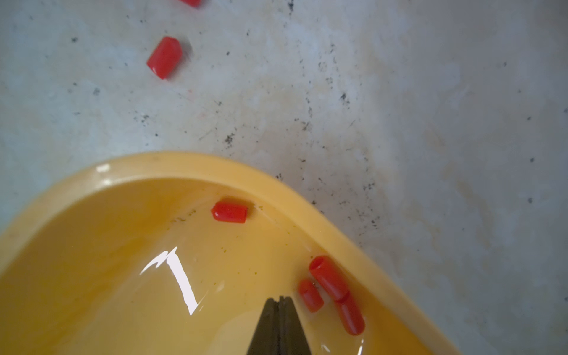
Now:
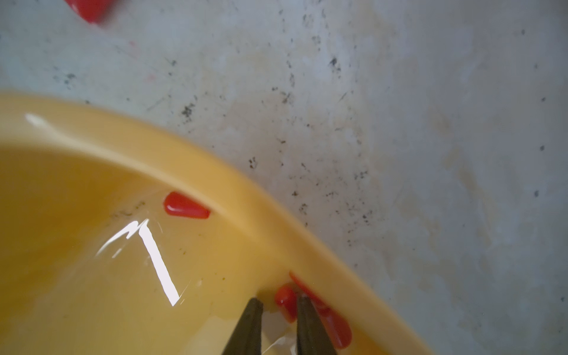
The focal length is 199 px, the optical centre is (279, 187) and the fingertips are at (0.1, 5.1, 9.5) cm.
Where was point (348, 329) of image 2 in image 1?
[360, 317]
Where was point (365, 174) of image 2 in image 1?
[373, 186]
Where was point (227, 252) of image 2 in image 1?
[258, 252]
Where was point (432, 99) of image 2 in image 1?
[428, 122]
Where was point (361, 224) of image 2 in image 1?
[370, 228]
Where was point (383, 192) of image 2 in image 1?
[388, 201]
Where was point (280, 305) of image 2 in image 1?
[304, 296]
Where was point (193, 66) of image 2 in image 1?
[234, 105]
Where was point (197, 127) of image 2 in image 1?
[236, 151]
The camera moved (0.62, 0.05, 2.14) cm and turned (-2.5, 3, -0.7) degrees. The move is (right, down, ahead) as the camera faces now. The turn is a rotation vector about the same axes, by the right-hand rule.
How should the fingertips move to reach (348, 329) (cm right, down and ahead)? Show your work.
Match in image 1: (360, 317)
Lens distortion: small
With the camera's turn undone = (360, 317) rotated by (2.5, -3, 0.7) degrees = (345, 304)
Shift in y = 304 − 329 = -25 px
Pixels from centre = 304 − 187 = 117 px
Depth = (focal length × move down − pixels from centre × move ahead) ÷ shift = (199 × 0.05 − 117 × 2.14) ÷ (-25) = (9.95 − 250.38) ÷ (-25) = -240.43 ÷ (-25) = 9.6 cm
Right of the camera ≈ 3.3 cm
Down from the camera ≈ 6.4 cm
From the fingertips = (right, down, depth) − fingertips = (3.3, 6.4, 9.6) − (0.1, 5.1, 9.5) = (3.2, 1.3, 0.1) cm
Between the fingers? maybe
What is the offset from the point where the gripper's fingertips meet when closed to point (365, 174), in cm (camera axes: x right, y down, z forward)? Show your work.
Match in image 1: (373, 186)
Lens distortion: small
With the camera's turn undone = (373, 186) rotated by (2.5, -3, 0.7) degrees = (361, 178)
Shift in x = 361 − 365 = -4 px, too small to triangulate
Depth by eye ≈ 9.8 cm
Right of the camera = (x − centre x) × depth ÷ focal length = (365 − 279) × 9.8 ÷ 199 = 4.2 cm
Down from the camera = (y − centre y) × depth ÷ focal length = (174 − 187) × 9.8 ÷ 199 = -0.6 cm
From the fingertips = (right, down, depth) − fingertips = (4.2, -0.6, 9.8) − (0.1, 5.1, 9.5) = (4.1, -5.7, 0.3) cm
Between the fingers? no
